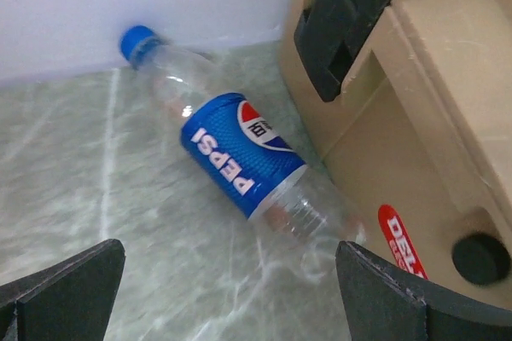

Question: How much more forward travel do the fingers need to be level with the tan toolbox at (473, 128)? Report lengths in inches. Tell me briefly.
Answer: Roughly 0.7 in.

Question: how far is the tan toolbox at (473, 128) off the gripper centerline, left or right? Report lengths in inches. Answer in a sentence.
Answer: It comes to 3.2 in right.

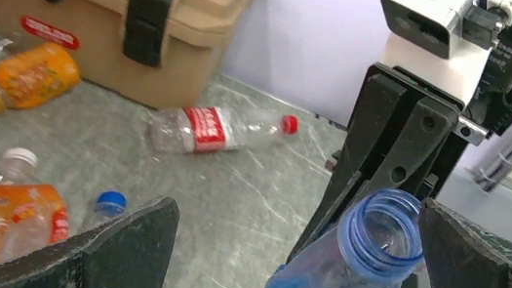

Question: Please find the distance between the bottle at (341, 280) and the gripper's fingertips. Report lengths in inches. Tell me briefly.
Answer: 1.6 in, roughly.

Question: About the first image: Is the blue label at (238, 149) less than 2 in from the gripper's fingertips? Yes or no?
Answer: no

